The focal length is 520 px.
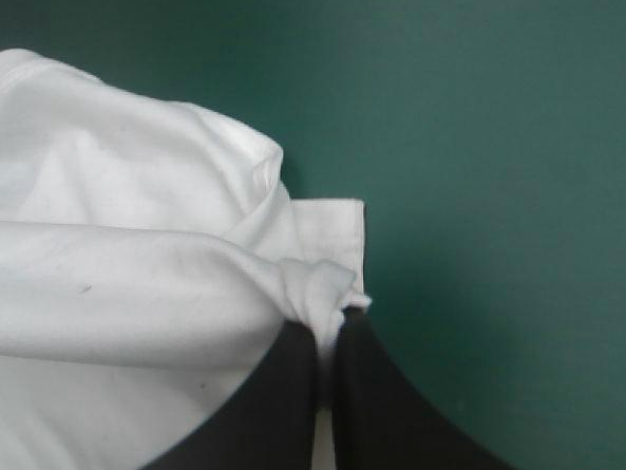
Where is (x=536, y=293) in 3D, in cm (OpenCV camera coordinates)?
(8.9, 2.3, 21.0)

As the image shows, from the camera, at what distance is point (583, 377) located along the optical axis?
0.204 meters

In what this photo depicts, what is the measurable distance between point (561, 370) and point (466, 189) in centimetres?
7.9

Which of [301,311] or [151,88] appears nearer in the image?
[301,311]

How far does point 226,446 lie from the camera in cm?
6.9

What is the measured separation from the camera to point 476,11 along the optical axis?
0.224 metres

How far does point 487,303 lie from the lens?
21.4 cm

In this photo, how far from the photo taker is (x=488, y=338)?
21.3 centimetres

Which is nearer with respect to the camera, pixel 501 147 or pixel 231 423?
pixel 231 423

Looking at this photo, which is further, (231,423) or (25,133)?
(25,133)

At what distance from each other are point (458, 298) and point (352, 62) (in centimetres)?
11.4

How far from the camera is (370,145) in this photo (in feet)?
0.749

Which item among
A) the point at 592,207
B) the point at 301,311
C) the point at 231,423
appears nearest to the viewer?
the point at 231,423

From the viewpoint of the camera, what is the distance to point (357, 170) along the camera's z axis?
22.9cm

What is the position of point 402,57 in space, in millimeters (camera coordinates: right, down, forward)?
(40, -79, 228)

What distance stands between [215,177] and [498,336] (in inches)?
5.07

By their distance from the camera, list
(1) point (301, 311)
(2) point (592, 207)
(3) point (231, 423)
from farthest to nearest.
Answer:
(2) point (592, 207), (1) point (301, 311), (3) point (231, 423)

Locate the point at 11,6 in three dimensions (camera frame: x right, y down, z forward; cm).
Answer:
(-15.6, -11.8, 26.9)

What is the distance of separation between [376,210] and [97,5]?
174 millimetres

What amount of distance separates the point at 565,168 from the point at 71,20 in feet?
0.800

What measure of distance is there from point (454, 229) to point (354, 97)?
0.240 feet

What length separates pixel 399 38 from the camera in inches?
9.03

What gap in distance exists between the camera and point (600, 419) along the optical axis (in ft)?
0.663
